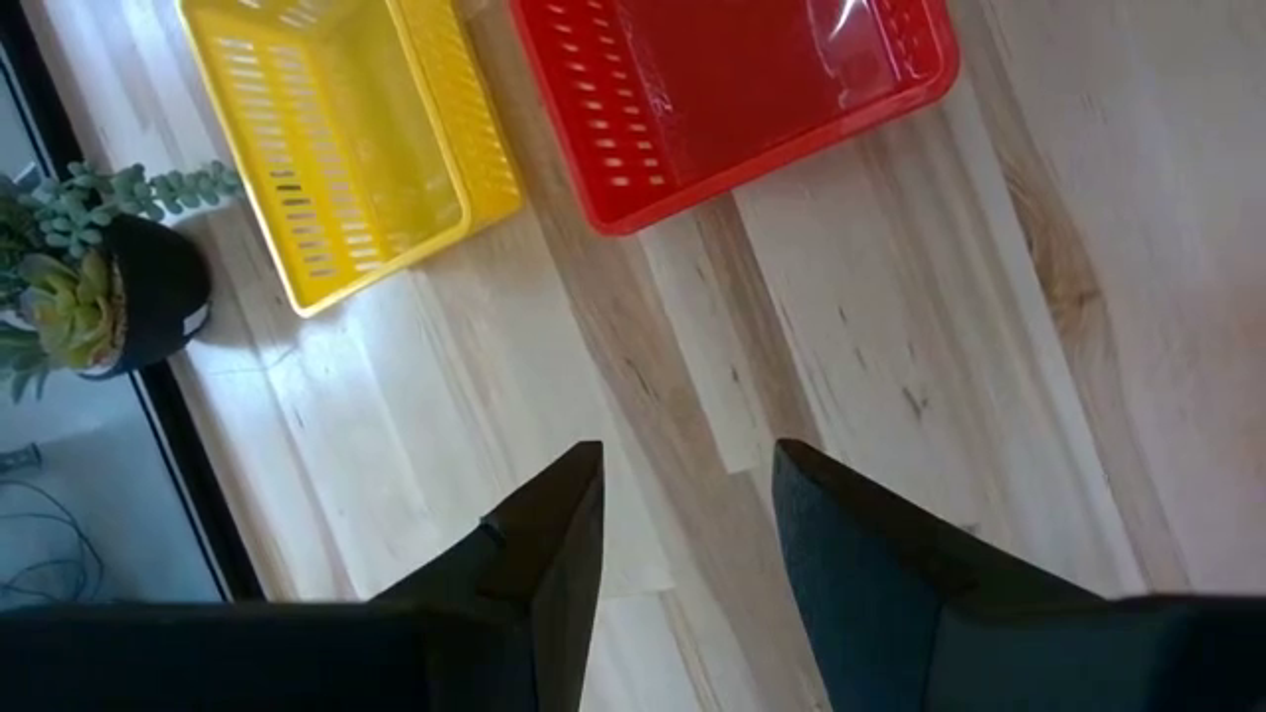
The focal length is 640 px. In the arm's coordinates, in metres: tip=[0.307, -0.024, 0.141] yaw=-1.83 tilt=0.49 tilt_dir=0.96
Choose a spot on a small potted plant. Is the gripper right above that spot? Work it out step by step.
Small potted plant: pixel (88, 277)
Spot straight below the gripper: (847, 343)
Offset right in the image: about -0.377 m
Offset up in the image: about 0.023 m
Image right, in the arm's axes = (cos(yaw), sin(yaw)) = (cos(-1.83), sin(-1.83)) = (-0.256, -0.967)
Image up, in the arm's axes = (-sin(yaw), cos(yaw)) = (0.967, -0.256)
Move = offset right * image right + offset up * image up = -0.377 * (-0.256, -0.967) + 0.023 * (0.967, -0.256) = (0.119, 0.359) m
Goal = tip + move = (0.307, -0.024) + (0.119, 0.359) = (0.426, 0.335) m
Distance to move = sqrt(0.119^2 + 0.359^2) = 0.378 m
Lined up (within 0.02 m)? 0.378 >= 0.02, so no
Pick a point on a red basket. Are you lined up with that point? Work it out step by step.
Red basket: pixel (732, 89)
Spot straight below the gripper: (847, 343)
Offset right in the image: about -0.045 m
Offset up in the image: about 0.097 m
Image right, in the arm's axes = (cos(yaw), sin(yaw)) = (cos(-1.83), sin(-1.83)) = (-0.256, -0.967)
Image up, in the arm's axes = (-sin(yaw), cos(yaw)) = (0.967, -0.256)
Move = offset right * image right + offset up * image up = -0.045 * (-0.256, -0.967) + 0.097 * (0.967, -0.256) = (0.105, 0.019) m
Goal = tip + move = (0.307, -0.024) + (0.105, 0.019) = (0.412, -0.005) m
Distance to move = sqrt(0.105^2 + 0.019^2) = 0.107 m
Lined up (within 0.02 m)? 0.107 >= 0.02, so no
